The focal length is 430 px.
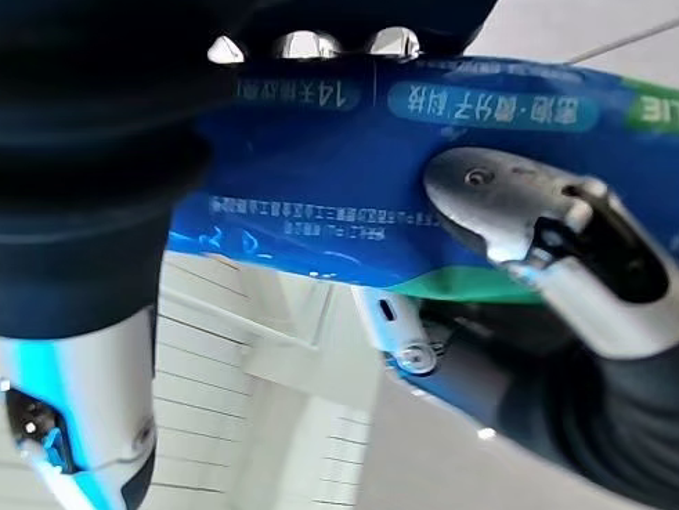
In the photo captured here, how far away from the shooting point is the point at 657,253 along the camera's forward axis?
74mm

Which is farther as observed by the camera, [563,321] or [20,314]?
[563,321]

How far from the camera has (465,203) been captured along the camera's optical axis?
0.334 feet

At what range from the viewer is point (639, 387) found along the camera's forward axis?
76 millimetres

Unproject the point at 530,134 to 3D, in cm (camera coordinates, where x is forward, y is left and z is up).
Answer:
(11.0, -4.5, 2.9)

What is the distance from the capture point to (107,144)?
0.058m

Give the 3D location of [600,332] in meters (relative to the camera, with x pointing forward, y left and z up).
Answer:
(0.077, -0.044, -0.013)

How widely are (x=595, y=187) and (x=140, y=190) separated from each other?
78 millimetres

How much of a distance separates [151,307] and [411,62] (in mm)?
98

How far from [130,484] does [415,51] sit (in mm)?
128

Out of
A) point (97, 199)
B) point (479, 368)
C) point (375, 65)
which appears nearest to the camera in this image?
point (97, 199)

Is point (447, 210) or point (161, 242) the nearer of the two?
point (161, 242)

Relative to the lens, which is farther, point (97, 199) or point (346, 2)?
point (346, 2)

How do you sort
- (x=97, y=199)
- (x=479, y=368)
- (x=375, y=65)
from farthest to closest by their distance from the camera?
1. (x=479, y=368)
2. (x=375, y=65)
3. (x=97, y=199)

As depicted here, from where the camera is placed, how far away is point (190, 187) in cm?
7.3

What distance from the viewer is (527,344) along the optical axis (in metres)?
0.154

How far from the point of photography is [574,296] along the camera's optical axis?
0.076m

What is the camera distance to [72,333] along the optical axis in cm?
7.0

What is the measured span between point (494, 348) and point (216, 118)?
0.125 metres

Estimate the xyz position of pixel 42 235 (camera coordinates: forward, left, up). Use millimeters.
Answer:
(59, 43, 3)

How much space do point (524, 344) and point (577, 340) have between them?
30mm

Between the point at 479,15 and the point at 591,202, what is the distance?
0.054 m

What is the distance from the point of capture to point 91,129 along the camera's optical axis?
0.055 metres
